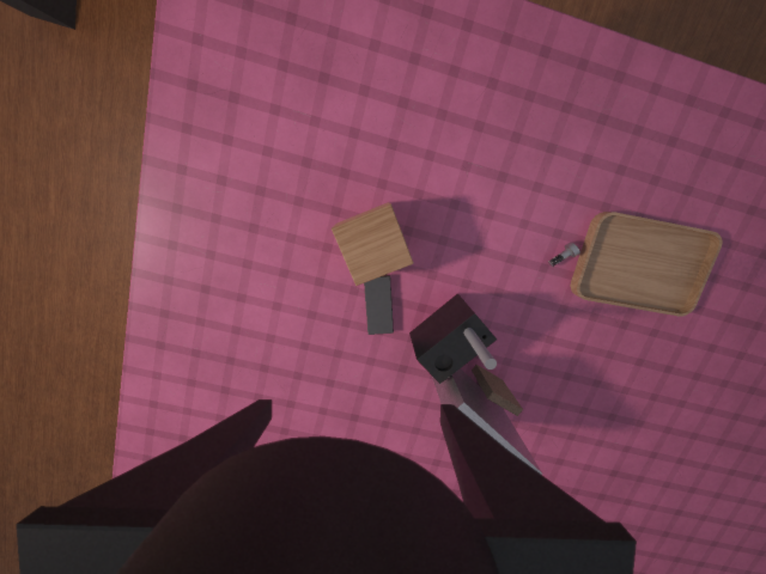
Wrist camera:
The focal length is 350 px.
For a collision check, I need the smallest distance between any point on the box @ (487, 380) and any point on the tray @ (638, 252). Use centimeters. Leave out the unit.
12.2
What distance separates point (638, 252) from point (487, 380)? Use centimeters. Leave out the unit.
20.5
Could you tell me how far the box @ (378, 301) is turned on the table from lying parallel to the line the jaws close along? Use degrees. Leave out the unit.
85
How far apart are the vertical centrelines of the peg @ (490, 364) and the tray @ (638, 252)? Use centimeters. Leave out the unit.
20.1
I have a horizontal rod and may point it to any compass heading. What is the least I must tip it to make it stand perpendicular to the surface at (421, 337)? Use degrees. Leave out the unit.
0
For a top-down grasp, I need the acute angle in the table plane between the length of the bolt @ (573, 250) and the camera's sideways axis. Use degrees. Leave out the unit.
36
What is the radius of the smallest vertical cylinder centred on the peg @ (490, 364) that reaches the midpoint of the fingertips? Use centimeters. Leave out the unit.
9.9
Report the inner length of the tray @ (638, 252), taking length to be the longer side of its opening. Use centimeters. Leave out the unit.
12.7
